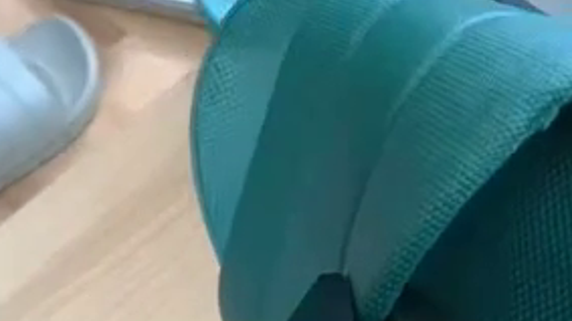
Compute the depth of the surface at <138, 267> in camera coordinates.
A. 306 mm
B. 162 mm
A

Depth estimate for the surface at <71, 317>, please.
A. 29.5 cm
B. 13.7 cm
A

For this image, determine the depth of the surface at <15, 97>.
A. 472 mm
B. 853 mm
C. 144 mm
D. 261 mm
A

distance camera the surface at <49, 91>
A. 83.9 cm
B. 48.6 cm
B

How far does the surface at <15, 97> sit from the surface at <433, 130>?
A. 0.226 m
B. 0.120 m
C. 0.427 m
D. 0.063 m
C

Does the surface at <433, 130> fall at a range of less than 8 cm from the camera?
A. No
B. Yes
A

